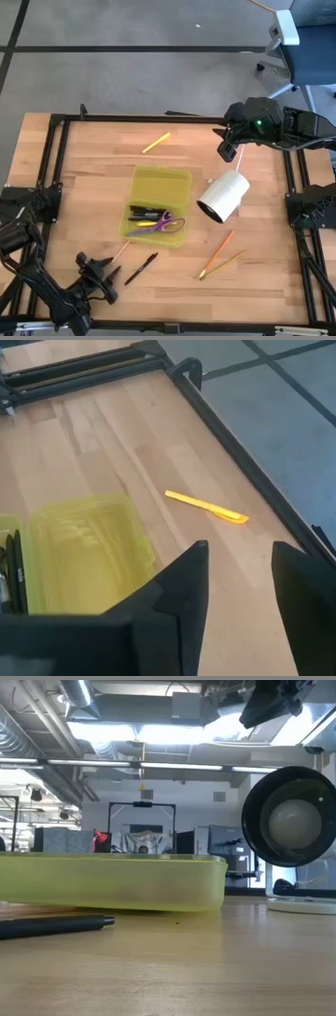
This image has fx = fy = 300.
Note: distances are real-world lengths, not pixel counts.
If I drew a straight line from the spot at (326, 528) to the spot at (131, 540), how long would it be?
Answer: Around 1302 millimeters, point to point.
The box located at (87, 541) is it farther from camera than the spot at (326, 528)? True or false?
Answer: false
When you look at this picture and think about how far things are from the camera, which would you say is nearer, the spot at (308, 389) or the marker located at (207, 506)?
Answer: The nearer one is the marker located at (207, 506).
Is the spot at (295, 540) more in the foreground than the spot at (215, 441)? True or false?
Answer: true
